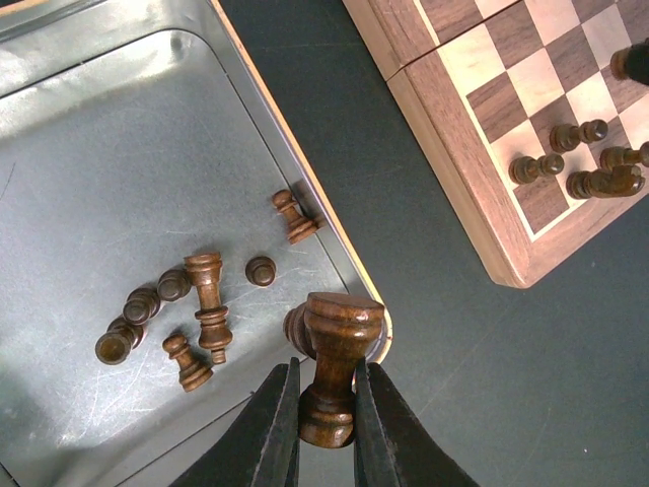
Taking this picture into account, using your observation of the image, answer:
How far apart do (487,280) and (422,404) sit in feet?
0.284

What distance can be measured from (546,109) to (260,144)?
6.49 inches

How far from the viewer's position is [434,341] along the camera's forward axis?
0.241 metres

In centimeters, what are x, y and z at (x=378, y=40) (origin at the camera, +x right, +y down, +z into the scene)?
(2.8, -10.8, 20.8)

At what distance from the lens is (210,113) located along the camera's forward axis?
199 millimetres

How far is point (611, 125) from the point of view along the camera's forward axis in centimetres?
24.2

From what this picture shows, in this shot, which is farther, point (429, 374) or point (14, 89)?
point (429, 374)

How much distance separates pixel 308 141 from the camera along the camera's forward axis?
21.6cm

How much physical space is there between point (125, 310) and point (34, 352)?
5.4 cm

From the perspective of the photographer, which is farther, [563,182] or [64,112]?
[563,182]

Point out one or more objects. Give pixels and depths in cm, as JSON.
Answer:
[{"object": "tin", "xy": [101, 184], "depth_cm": 18.7}]

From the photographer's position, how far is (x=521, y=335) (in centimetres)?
25.9

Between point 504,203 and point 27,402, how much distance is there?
0.854 ft

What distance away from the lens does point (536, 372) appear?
10.36 inches

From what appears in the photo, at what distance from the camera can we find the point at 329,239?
0.654 feet

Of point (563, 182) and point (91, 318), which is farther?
point (563, 182)

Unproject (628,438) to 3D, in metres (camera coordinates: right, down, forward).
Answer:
(0.220, 0.141, 0.287)

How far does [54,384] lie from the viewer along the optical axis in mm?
185
